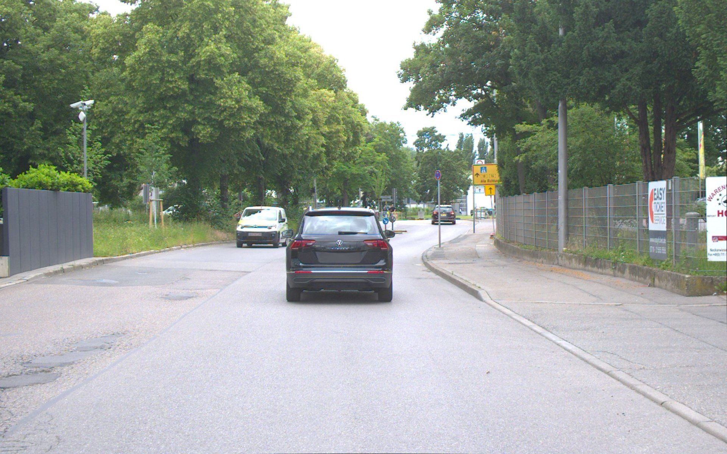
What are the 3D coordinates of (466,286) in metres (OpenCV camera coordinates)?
(2.24, 1.36, 27.69)

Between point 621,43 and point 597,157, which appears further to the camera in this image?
point 597,157

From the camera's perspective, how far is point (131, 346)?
15.2m

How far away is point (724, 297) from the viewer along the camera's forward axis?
19.2 m

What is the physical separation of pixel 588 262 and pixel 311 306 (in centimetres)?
867

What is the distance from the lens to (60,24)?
2550 inches

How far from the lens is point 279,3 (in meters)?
69.6

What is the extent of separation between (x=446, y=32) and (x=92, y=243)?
15242 millimetres

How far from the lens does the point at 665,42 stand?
26848 mm

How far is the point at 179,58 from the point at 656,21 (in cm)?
3592

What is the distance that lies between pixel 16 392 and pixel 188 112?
50152 mm

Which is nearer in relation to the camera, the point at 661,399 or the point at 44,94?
the point at 661,399

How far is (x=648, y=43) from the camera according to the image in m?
27.7

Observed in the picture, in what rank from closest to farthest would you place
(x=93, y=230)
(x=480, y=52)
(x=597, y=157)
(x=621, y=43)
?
1. (x=621, y=43)
2. (x=597, y=157)
3. (x=93, y=230)
4. (x=480, y=52)

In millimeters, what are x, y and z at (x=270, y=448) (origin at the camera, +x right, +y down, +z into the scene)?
(-581, 1443, 8317)

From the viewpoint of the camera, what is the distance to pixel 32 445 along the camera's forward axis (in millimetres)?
8526

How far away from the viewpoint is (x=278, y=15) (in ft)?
214

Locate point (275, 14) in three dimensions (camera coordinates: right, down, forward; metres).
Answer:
(-4.33, -10.42, 65.36)

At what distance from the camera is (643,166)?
115ft

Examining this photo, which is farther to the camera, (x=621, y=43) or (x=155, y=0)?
(x=155, y=0)

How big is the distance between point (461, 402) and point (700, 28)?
1336 cm

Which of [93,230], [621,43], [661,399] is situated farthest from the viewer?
[93,230]

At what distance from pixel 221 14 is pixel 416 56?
1937 centimetres
